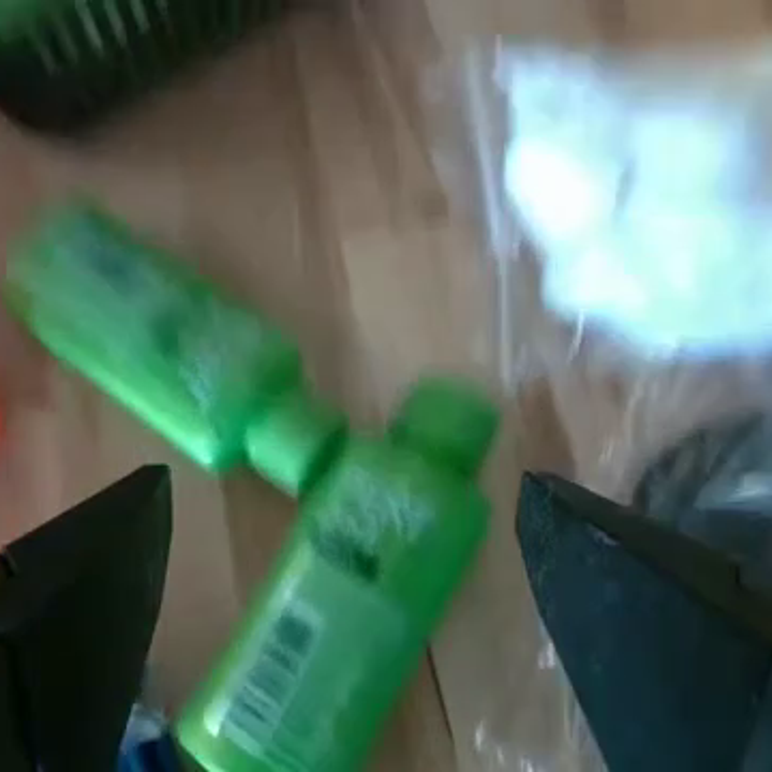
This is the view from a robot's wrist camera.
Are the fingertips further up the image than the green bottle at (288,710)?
yes
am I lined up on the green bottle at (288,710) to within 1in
no
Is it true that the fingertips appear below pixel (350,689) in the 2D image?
no
